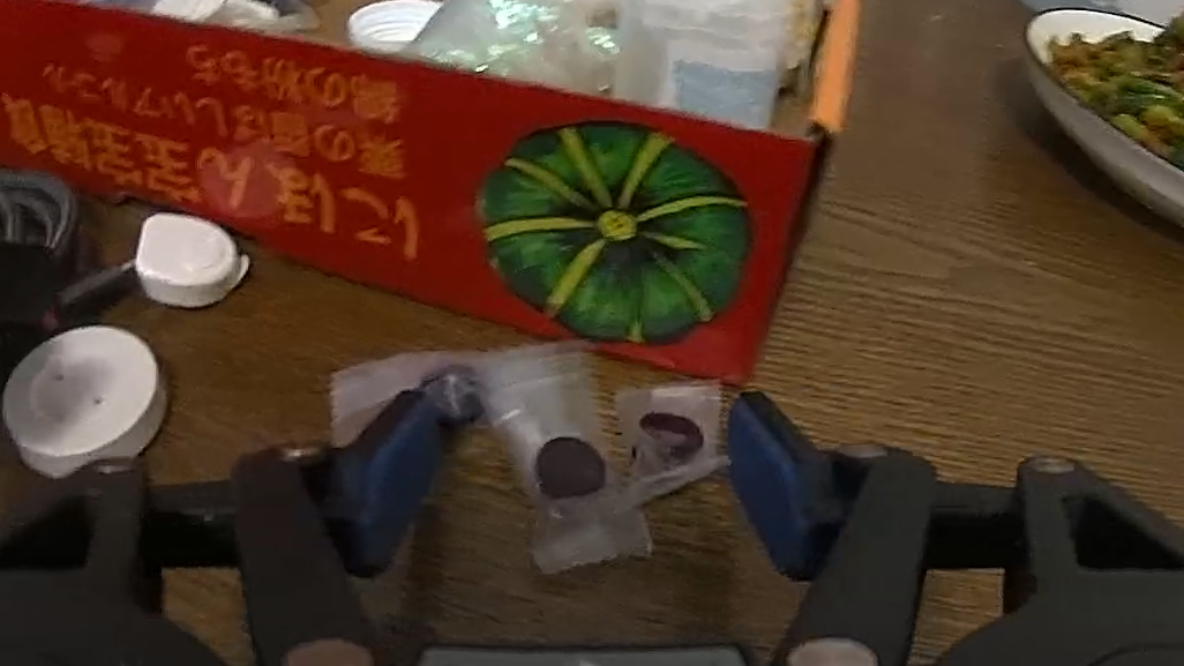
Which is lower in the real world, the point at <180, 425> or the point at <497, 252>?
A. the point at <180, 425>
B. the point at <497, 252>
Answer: A.
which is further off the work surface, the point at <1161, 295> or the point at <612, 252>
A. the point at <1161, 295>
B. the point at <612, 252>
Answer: B.
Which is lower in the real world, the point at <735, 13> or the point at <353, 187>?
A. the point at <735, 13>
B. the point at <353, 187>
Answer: B.
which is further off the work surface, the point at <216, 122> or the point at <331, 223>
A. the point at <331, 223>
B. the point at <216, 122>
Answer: B.
